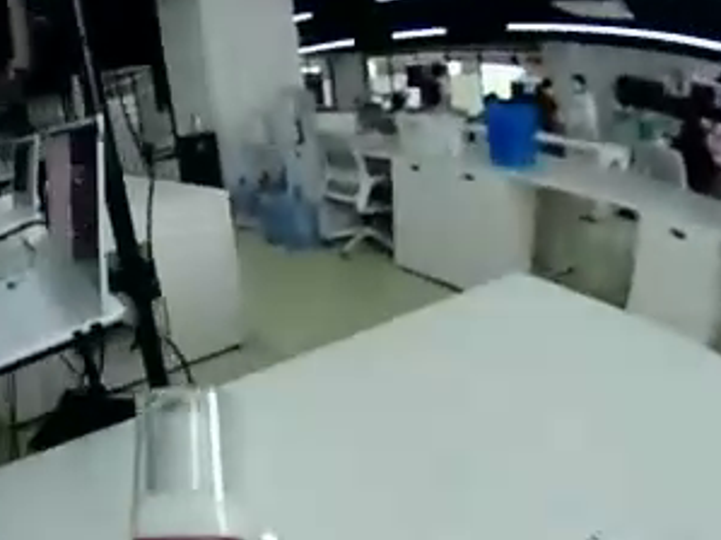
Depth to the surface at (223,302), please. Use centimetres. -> 217.9 cm.
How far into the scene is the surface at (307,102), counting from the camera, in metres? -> 3.846 m.
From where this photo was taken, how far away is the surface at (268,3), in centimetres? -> 426.9 cm.
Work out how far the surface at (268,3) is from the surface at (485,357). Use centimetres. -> 449.8 cm.
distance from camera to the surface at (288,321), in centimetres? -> 252.0 cm.
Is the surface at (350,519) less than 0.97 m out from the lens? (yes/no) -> Yes.
